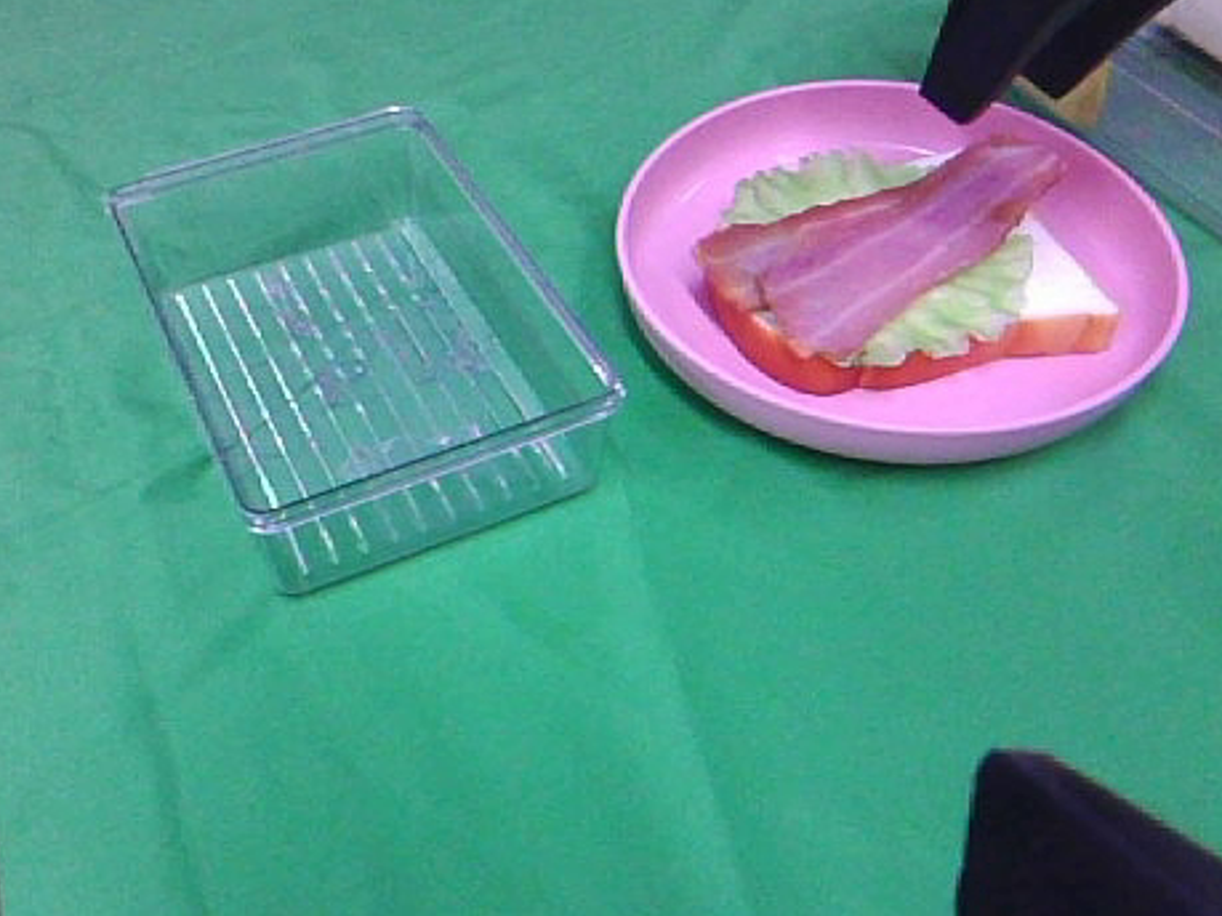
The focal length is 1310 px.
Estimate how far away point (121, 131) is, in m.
0.62
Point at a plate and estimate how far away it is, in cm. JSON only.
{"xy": [1007, 406], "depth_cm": 47.9}
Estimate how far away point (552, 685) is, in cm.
41.7
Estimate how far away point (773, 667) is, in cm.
41.8
